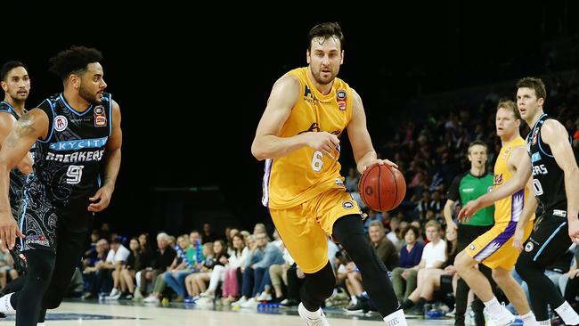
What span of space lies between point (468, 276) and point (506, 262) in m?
0.37

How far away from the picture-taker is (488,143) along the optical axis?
1406 centimetres

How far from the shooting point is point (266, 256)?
12.3 meters

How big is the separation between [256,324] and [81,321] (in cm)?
187

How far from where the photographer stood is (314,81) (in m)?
5.02

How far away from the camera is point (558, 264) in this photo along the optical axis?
927cm

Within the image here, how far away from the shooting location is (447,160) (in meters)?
14.9

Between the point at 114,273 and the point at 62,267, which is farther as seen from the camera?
the point at 114,273

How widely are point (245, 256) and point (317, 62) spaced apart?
26.7 feet

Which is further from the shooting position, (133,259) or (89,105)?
(133,259)

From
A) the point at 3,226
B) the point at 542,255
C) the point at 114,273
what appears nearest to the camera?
the point at 3,226

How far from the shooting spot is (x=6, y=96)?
20.1 feet

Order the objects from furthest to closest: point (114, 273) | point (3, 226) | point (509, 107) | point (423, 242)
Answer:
point (114, 273), point (423, 242), point (509, 107), point (3, 226)

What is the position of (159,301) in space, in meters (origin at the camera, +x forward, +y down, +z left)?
(14.12, 2.41, 2.26)

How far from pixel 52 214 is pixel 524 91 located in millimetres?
3647

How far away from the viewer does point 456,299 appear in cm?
780

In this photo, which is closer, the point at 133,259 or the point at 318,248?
the point at 318,248

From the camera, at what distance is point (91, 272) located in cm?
1608

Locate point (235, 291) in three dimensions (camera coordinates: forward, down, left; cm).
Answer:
(1279, 203, 85)

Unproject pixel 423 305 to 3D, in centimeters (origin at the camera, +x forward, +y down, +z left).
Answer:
(985, 172, -163)

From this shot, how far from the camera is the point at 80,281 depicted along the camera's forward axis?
52.5 feet

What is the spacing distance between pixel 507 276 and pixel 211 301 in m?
6.89

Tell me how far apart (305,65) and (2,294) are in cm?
1225
